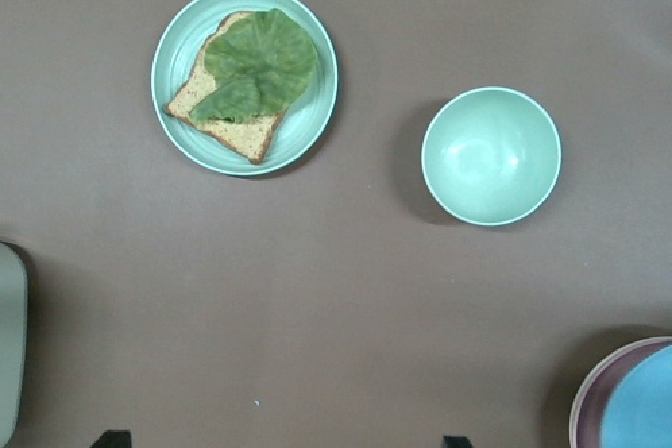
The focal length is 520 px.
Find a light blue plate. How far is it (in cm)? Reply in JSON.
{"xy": [197, 20], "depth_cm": 55.9}
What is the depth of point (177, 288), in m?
0.59
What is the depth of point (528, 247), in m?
0.57
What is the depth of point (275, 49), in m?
0.54
